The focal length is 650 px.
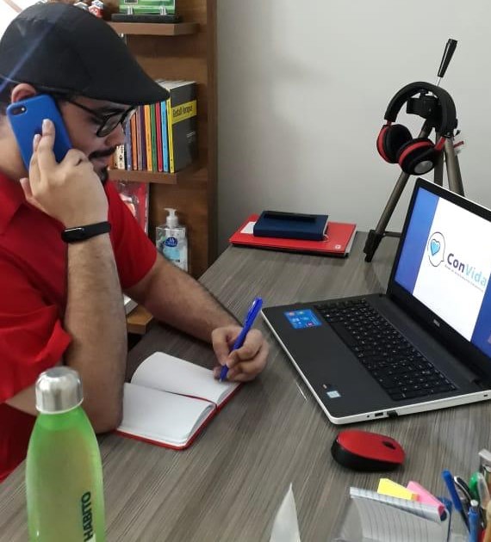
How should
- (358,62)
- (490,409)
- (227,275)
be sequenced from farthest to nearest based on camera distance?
(358,62), (227,275), (490,409)

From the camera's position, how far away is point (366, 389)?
41.0 inches

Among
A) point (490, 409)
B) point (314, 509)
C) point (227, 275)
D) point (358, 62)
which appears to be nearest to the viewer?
point (314, 509)

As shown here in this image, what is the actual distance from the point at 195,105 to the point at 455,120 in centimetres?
78

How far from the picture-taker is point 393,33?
1779mm

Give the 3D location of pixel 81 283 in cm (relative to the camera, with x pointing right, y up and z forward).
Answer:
(-26, -2, 103)

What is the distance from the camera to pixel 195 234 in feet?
6.66

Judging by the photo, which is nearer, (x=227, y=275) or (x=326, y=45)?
(x=227, y=275)

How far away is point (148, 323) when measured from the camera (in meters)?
1.81

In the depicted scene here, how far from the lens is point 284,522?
0.76m

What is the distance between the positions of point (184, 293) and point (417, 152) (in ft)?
1.98

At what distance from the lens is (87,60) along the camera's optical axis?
103 cm

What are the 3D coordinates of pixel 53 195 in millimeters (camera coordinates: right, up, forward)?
(-308, 121, 1038)

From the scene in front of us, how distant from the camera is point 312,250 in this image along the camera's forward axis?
166cm

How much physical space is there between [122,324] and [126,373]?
0.10m

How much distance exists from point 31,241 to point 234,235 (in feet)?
2.41

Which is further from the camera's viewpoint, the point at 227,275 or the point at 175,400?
the point at 227,275

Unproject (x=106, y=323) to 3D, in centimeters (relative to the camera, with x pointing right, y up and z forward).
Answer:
(-22, -8, 102)

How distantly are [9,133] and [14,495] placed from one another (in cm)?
57

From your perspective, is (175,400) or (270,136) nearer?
(175,400)

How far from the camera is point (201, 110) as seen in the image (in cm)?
191

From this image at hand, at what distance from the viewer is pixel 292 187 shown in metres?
2.02

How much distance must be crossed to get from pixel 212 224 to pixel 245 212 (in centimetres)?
13
